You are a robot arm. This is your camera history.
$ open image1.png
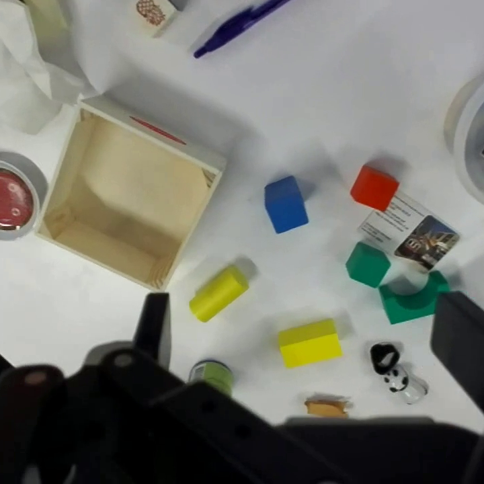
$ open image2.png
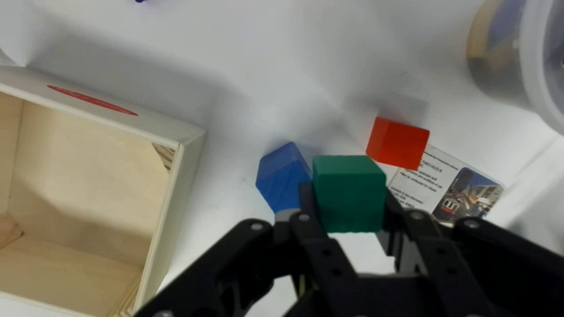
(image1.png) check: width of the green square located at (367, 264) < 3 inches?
Yes
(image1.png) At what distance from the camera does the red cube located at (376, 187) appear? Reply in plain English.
It's 17.1 inches away.
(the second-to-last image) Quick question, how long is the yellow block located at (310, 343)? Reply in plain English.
I'd put the yellow block located at (310, 343) at 2.4 inches.
